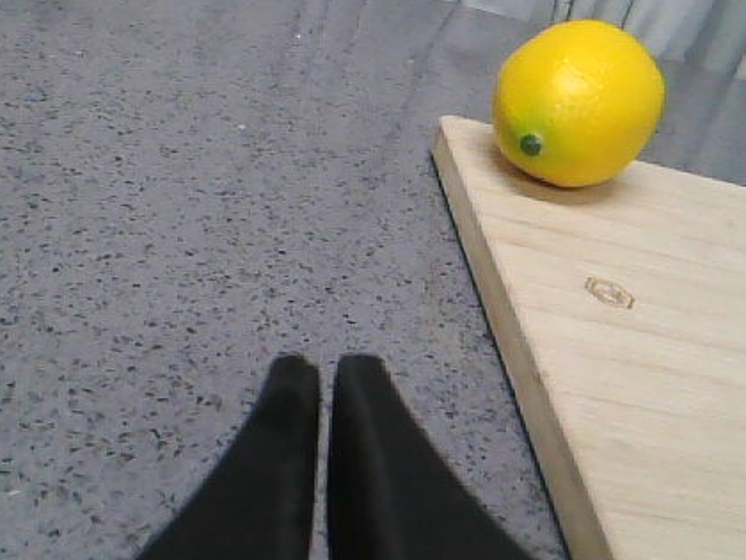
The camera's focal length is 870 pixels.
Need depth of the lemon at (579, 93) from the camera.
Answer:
Depth: 0.337 meters.
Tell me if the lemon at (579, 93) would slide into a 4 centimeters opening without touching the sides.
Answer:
No
